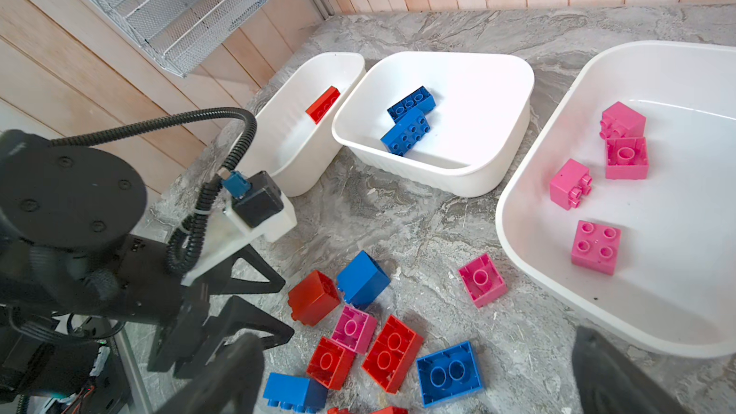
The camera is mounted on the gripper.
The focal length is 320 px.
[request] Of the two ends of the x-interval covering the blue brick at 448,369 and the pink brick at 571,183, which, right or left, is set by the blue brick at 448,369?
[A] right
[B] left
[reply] [B]
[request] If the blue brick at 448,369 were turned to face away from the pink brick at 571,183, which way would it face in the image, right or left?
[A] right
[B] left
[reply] [B]
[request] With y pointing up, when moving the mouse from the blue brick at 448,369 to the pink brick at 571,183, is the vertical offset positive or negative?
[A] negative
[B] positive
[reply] [B]
